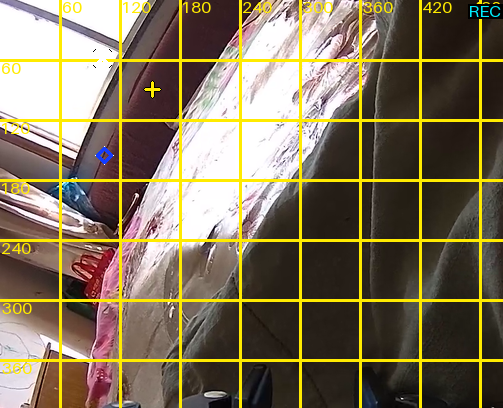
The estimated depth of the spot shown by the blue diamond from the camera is two hundred twenty-one centimetres.
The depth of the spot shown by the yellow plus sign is two hundred nine centimetres.
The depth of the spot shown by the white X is two hundred twenty-four centimetres.
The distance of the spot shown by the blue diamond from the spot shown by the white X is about fifty-eight centimetres.
